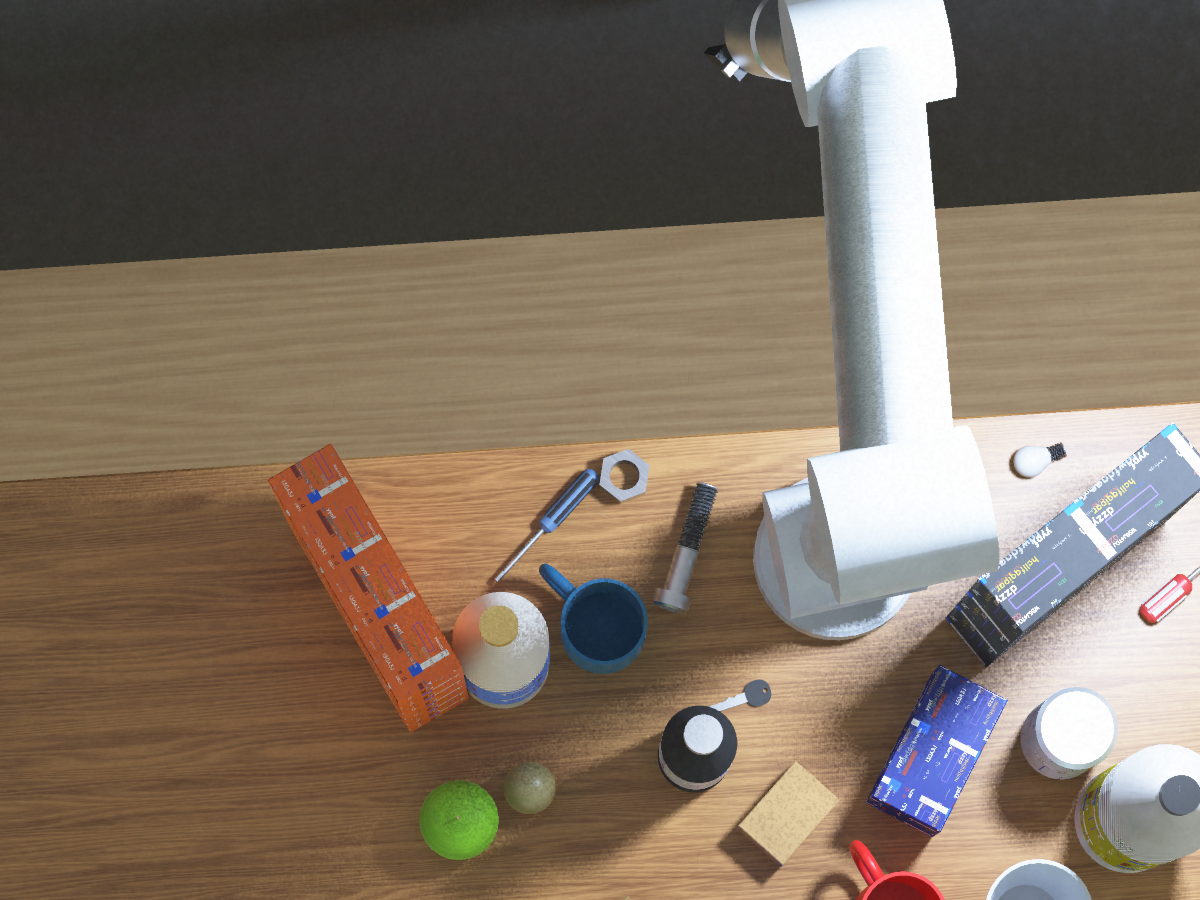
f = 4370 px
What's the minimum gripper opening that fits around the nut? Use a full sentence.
The real width of the nut is roughly 0.04m.
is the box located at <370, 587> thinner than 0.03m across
no
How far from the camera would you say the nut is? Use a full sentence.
In camera coordinates, the nut has a depth of 3.61m.
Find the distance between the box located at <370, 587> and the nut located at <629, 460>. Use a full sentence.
Going straight from the box located at <370, 587> to the nut located at <629, 460> covers 0.36m.
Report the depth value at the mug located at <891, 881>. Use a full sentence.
The z-distance from the camera to the mug located at <891, 881> is 3.57m.
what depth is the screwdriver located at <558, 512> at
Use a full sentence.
Measured from the camera, the screwdriver located at <558, 512> is 3.61m away.
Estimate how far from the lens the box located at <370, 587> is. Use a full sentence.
The distance between the camera and the box located at <370, 587> comes out to 3.32m.
